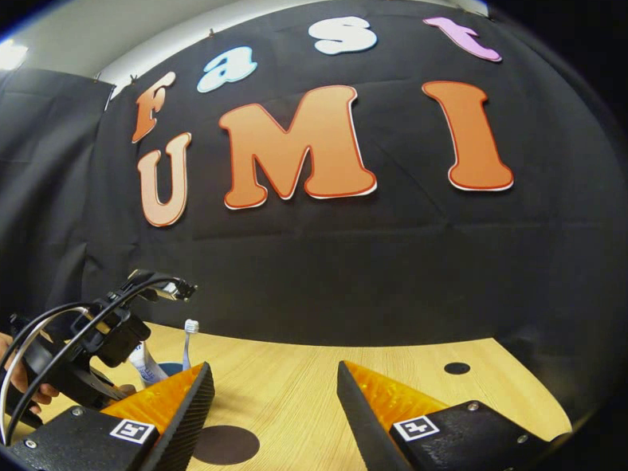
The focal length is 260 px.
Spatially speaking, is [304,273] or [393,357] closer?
[393,357]

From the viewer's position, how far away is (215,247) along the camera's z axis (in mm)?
628

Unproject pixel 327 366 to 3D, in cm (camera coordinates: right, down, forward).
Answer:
(3.5, 28.8, 44.4)

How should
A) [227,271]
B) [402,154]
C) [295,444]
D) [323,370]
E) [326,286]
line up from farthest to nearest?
[227,271]
[326,286]
[402,154]
[323,370]
[295,444]

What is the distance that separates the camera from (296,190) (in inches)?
21.65

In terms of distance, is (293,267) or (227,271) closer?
(293,267)

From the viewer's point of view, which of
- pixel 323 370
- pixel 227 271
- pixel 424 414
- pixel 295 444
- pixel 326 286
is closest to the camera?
pixel 424 414

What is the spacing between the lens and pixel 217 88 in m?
0.62

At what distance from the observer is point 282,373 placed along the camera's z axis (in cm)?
41.5

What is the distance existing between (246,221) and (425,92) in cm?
55.5

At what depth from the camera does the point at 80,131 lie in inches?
27.50

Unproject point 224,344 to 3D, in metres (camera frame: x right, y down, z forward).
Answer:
(-0.221, 0.315, 0.569)

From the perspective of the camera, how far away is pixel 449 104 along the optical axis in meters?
0.43

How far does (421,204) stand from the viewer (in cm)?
47.4

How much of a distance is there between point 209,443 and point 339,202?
522 mm

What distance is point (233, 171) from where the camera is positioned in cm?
59.8

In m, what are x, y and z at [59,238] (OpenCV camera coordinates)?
(-1.046, -0.021, 0.668)

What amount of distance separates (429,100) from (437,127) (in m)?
0.08

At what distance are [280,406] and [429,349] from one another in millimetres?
341

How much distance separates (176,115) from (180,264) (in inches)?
22.16

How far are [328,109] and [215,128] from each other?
0.32m

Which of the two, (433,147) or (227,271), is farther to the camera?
(227,271)

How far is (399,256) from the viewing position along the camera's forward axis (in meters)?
0.49
